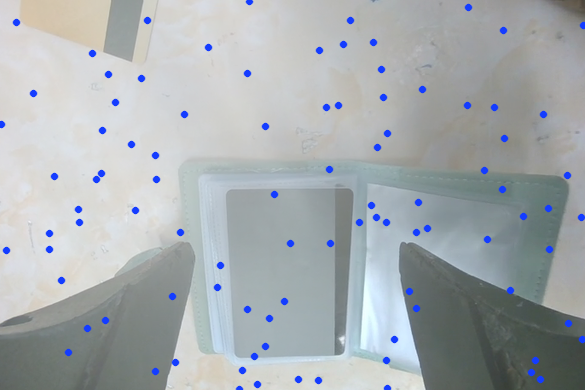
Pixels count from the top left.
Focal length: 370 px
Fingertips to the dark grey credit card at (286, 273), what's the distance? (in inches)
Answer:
1.1 inches
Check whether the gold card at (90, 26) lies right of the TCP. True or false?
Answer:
False
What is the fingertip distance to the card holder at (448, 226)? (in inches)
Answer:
2.7 inches
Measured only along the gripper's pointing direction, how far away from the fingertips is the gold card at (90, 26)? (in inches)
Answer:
2.9 inches
